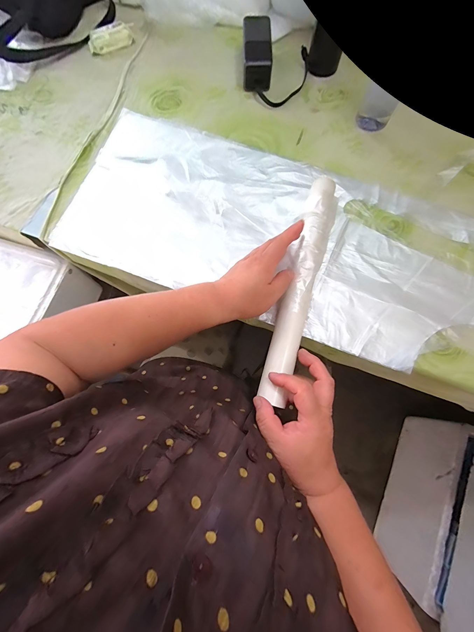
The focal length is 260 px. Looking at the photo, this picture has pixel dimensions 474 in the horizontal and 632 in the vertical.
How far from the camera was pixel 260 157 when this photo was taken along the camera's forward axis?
47.5 centimetres

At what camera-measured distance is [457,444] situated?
0.69m

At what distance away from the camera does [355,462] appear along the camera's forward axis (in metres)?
0.91

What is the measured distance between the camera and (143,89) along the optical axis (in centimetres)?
52.7

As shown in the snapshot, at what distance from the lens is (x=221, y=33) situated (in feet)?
1.81

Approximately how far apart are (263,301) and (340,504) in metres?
0.24

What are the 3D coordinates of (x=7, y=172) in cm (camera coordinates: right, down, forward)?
(-43.3, -27.0, 48.8)

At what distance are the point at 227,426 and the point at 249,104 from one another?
1.928 feet

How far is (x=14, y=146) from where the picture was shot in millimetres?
506

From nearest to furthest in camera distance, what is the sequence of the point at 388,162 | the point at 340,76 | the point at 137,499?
the point at 137,499
the point at 388,162
the point at 340,76

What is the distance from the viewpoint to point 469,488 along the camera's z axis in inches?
24.49

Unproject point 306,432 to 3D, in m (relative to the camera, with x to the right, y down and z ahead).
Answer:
(0.077, 0.130, 0.289)

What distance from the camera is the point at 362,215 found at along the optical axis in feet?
1.44

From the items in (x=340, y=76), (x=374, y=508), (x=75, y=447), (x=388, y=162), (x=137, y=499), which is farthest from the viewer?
(x=374, y=508)

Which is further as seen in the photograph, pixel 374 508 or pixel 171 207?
pixel 374 508

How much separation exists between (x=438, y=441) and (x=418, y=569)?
31.3 cm

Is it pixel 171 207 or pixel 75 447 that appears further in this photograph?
pixel 171 207

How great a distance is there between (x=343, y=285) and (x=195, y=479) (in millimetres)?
329

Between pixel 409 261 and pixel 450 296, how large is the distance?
0.08 meters

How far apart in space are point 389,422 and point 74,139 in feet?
3.93

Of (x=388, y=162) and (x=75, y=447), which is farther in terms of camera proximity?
(x=388, y=162)

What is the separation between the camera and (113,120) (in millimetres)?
506

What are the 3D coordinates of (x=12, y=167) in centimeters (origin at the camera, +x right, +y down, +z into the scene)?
(-42.6, -28.2, 49.2)
